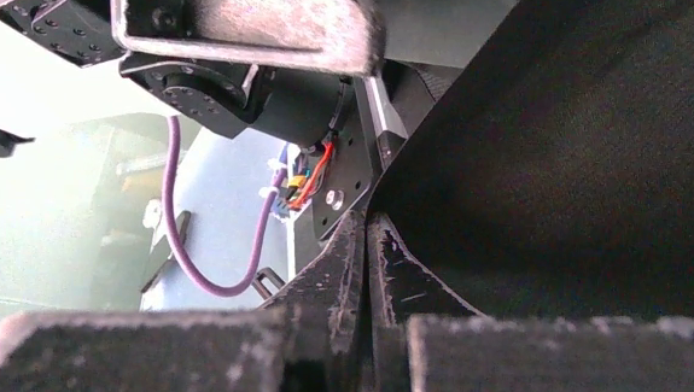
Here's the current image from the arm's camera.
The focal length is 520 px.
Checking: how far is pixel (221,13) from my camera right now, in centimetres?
13.5 centimetres

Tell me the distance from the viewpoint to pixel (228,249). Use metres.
0.542 metres

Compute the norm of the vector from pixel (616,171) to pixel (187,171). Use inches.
29.3 inches

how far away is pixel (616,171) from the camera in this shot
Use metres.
0.159 metres

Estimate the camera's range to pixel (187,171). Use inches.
32.4 inches

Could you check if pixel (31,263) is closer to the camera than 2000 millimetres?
yes

